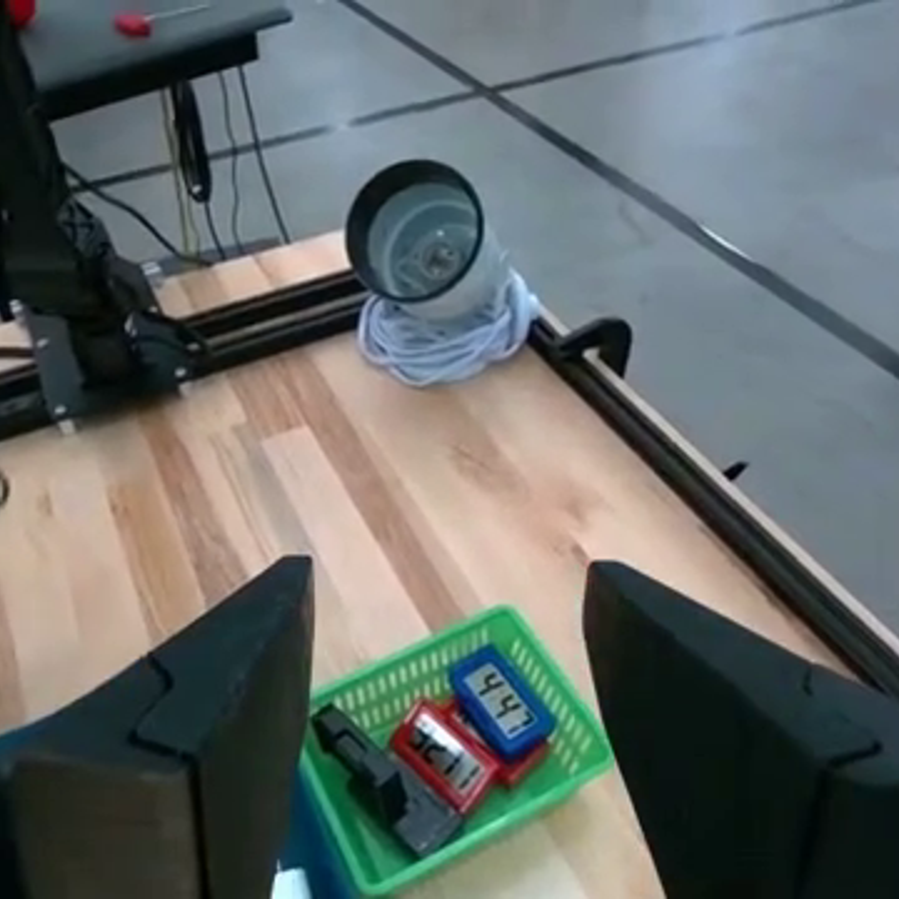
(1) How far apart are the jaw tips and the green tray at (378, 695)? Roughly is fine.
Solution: 0.39 m
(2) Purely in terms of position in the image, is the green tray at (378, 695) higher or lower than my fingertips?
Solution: lower
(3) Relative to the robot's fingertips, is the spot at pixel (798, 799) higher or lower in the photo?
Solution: lower
